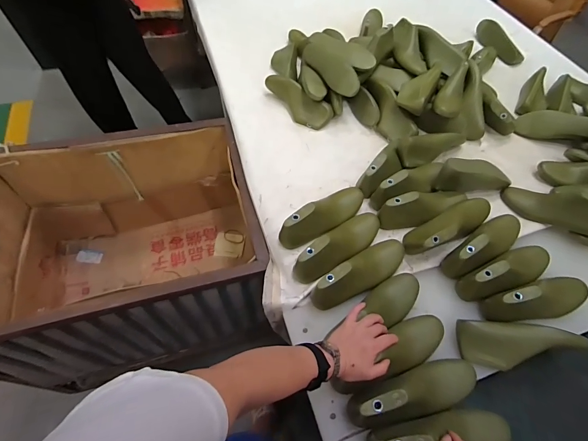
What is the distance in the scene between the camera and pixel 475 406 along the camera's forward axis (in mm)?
563

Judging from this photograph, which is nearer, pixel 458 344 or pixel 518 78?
pixel 458 344

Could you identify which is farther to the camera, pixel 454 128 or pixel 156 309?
pixel 454 128

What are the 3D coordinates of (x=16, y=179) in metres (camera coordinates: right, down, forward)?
(-0.797, -0.117, 0.988)

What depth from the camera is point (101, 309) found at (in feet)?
2.213

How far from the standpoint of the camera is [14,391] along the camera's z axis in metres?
1.315

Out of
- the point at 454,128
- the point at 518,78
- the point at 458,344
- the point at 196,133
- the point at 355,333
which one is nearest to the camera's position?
the point at 355,333

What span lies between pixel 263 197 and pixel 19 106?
7.414 ft

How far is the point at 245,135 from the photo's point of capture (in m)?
0.939

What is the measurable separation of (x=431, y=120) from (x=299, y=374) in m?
0.828

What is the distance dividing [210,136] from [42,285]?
694 millimetres

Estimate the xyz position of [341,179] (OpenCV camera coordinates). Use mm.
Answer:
(130, -111, 864)

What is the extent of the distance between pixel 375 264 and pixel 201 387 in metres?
0.452

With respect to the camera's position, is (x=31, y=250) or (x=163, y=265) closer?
(x=31, y=250)

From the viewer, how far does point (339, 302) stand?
628 mm

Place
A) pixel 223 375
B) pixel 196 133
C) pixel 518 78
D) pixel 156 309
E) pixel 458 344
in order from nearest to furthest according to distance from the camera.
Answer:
pixel 223 375
pixel 458 344
pixel 156 309
pixel 196 133
pixel 518 78

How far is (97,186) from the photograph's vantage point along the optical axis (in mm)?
1083

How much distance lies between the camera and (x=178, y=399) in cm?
23.9

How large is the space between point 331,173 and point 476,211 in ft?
1.231

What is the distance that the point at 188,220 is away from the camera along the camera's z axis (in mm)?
1305

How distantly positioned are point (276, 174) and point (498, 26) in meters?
1.110

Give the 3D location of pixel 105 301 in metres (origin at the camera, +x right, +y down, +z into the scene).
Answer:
(-0.385, 0.167, 0.683)

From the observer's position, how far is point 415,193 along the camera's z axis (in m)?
0.708
